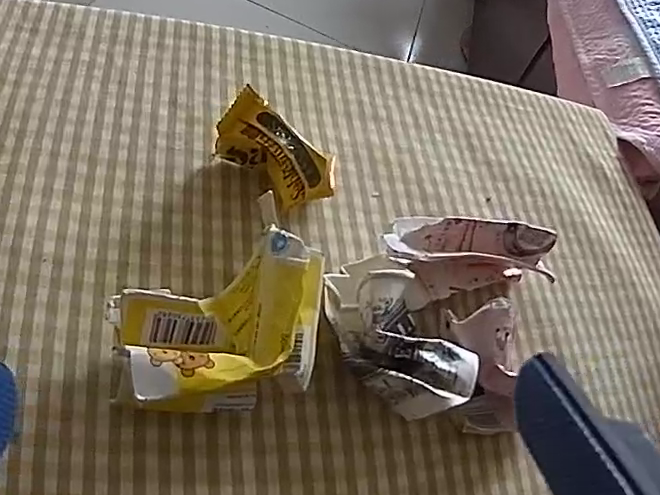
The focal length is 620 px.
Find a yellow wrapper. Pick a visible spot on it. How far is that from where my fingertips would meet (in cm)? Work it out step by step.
Where the fingertips would meet: pixel (266, 348), depth ≈ 13.1 cm
Yellow wrapper: pixel (252, 135), depth ≈ 30.2 cm
Forward = object depth - fingertip depth = 30.2 - 13.1 = 17.1 cm
Right of the fingertips ≈ -0.7 cm
Down from the fingertips ≈ -6.0 cm
Straight-line distance = √(forward² + right² + down²) = √(17.1² + (-0.7)² + (-6.0)²) = 18.1 cm
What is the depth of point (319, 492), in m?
0.240
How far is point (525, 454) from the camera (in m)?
0.276
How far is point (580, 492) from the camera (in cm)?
7.7
